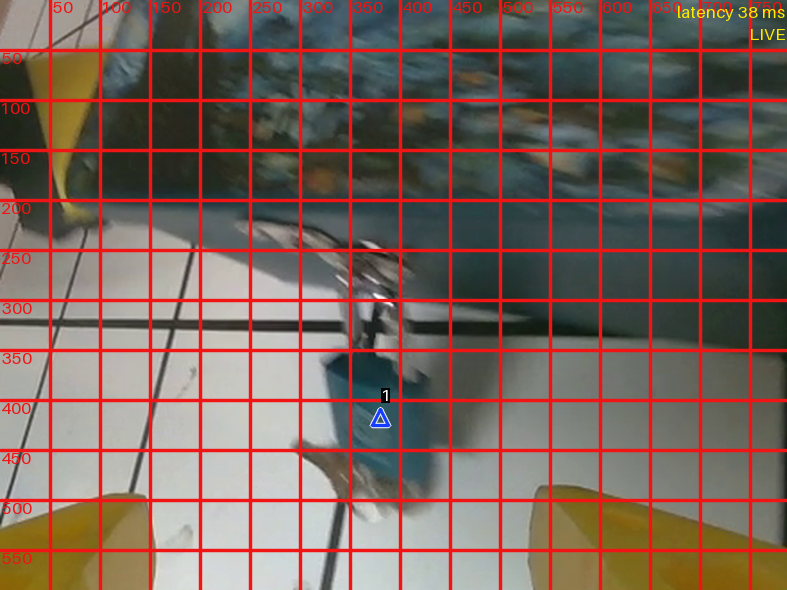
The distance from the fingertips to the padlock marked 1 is 2.1 inches.
